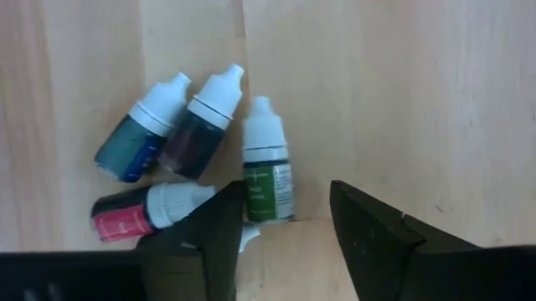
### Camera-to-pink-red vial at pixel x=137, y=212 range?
10.2 centimeters.

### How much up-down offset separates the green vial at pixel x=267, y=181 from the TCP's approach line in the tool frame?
1.0 centimeters up.

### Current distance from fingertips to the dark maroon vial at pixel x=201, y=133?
4.3 centimeters.

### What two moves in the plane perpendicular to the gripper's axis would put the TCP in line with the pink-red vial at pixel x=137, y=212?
5.9 centimeters to the left; 0.3 centimeters down.

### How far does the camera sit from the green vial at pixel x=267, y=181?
9.8 centimeters.

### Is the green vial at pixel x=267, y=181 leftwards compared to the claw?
Yes.

